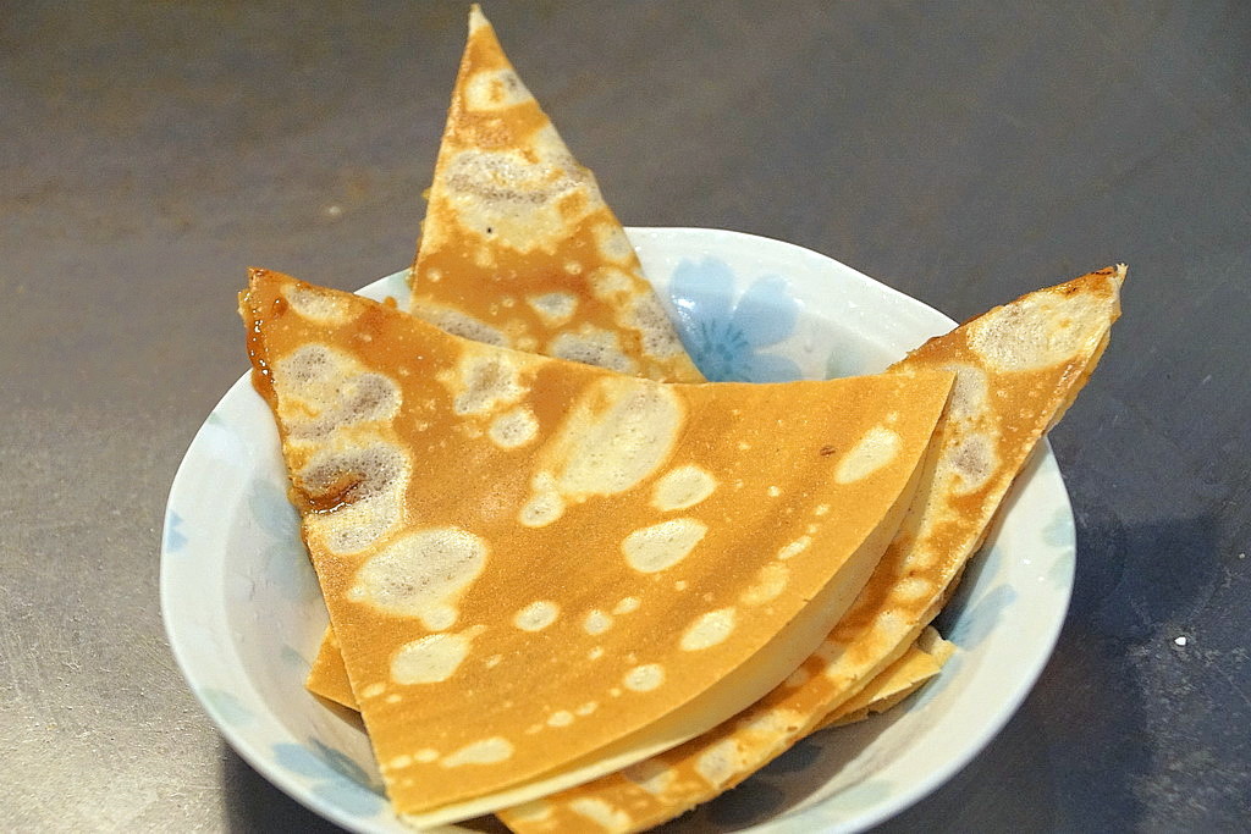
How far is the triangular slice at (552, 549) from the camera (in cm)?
72.7
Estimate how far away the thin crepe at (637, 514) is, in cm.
72.7
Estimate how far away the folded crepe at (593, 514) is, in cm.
72.7
